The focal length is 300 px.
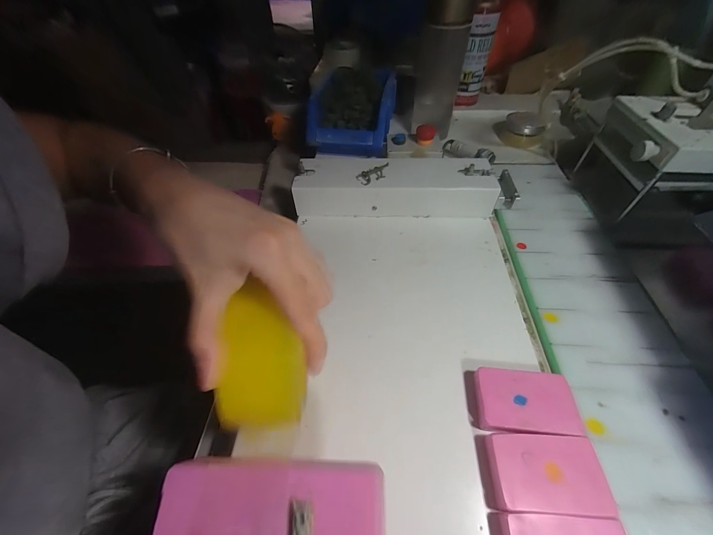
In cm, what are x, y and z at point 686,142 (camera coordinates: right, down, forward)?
(31.3, -11.8, 28.6)

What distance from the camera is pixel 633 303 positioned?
297mm

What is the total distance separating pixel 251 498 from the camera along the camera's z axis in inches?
5.55

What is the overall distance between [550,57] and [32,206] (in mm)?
778

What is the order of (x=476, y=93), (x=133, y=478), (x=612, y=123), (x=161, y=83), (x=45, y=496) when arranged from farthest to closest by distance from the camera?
(x=161, y=83) → (x=476, y=93) → (x=612, y=123) → (x=133, y=478) → (x=45, y=496)

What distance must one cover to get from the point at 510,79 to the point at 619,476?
66.1 centimetres

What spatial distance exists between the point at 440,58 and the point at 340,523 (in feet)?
1.938

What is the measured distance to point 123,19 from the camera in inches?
34.66

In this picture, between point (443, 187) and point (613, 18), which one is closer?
point (443, 187)

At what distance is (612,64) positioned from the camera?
0.504 metres

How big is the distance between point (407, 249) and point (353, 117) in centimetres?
24.3

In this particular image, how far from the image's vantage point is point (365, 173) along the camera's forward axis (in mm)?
376

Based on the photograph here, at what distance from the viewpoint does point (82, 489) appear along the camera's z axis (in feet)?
0.644

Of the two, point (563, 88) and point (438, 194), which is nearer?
point (438, 194)

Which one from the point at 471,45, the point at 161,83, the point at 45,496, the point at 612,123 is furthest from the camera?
the point at 161,83

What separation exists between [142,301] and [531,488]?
1.600 feet

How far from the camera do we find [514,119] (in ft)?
1.671

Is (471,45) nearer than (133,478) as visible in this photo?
No

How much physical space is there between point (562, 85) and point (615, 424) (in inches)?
25.61

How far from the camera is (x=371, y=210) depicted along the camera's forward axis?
0.393 metres

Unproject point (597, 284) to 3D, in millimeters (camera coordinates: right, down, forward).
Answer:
(249, 18, 312)

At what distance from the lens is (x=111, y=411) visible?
315mm

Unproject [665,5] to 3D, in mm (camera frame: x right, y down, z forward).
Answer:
(609, -517, 595)
